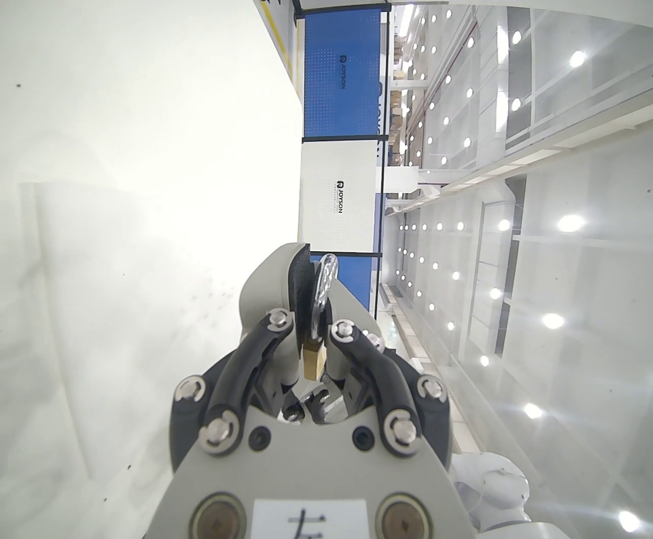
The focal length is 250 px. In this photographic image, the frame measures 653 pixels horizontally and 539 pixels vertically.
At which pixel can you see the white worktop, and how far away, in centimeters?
[102,255], 15.6 centimeters

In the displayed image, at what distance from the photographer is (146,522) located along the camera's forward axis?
209 mm

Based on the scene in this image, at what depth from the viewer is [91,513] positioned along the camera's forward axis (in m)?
0.152

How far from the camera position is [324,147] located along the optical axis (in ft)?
9.914

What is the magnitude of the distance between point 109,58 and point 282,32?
3276 millimetres

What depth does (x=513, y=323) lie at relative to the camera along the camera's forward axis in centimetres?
571.3

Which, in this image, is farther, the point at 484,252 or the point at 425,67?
the point at 425,67

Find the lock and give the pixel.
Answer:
[313, 360]

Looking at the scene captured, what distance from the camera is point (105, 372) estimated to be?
0.539ft

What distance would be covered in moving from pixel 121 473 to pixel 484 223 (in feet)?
26.523

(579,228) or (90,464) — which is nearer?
(90,464)

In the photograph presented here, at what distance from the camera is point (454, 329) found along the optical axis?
7531 millimetres

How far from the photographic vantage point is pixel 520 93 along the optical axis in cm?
488.9

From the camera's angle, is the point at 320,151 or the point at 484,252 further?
the point at 484,252

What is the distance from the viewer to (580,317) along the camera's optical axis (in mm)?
4311

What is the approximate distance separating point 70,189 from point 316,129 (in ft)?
10.951

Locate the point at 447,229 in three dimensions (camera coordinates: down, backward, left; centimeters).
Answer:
(-133.3, -793.2, -428.4)

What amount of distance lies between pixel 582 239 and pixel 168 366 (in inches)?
259.30

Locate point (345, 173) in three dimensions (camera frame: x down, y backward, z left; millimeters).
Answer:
(-1218, -3042, -347)
